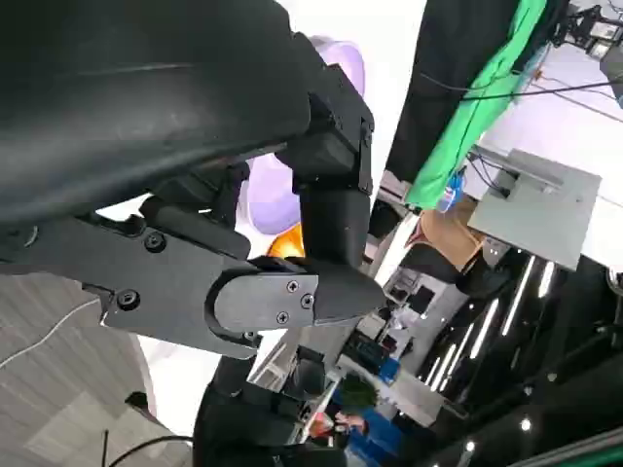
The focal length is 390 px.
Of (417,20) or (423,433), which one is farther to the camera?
(423,433)

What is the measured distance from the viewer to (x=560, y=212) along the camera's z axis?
1.31 m

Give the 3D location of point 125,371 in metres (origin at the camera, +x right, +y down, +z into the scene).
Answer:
(-0.851, 0.609, 1.691)

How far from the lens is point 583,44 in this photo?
1.04 metres

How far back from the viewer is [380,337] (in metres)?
5.79

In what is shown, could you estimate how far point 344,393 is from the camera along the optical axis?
4937mm

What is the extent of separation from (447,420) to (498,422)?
1361 mm

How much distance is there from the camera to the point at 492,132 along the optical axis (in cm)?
212.8

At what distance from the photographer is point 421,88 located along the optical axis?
826mm

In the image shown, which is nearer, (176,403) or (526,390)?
(176,403)

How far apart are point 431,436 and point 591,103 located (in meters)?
4.93

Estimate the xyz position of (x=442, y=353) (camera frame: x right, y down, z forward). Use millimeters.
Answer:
(1789, 1697, 5439)

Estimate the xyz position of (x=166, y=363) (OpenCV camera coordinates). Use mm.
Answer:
(-155, 134, 395)

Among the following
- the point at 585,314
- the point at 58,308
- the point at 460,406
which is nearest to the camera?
the point at 58,308

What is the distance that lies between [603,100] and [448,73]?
4.912ft

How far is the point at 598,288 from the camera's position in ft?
12.48

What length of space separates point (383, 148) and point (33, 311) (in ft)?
3.68

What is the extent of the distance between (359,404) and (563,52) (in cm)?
436.4

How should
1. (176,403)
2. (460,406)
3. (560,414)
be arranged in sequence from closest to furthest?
(176,403) < (560,414) < (460,406)

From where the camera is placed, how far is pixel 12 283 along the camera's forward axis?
102.7cm

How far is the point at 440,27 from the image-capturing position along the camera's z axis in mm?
726

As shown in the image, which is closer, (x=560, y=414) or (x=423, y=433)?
(x=560, y=414)

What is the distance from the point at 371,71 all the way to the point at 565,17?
2.967 ft
